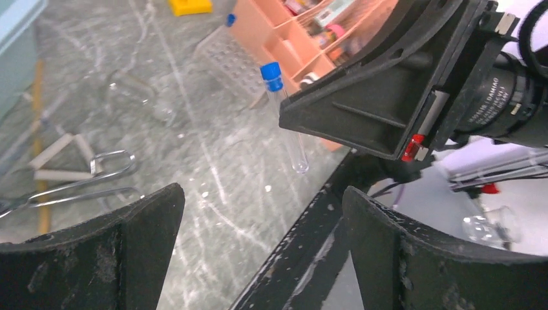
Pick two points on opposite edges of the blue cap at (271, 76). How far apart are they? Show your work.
Physical size ≈ 1.8 cm
Edge pixels: (268, 63), (276, 90)
Size in the image = √((276 - 268)² + (90 - 63)²) = 28 px
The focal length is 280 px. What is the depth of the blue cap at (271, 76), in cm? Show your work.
Depth = focal length × physical size / size in the image = 280 × 1.8 / 28 = 18.0 cm
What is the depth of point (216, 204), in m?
0.407
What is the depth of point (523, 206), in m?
0.837
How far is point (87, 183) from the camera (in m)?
0.332
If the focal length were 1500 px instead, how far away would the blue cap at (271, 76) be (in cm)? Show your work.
Depth = focal length × physical size / size in the image = 1500 × 1.8 / 28 = 96.4 cm
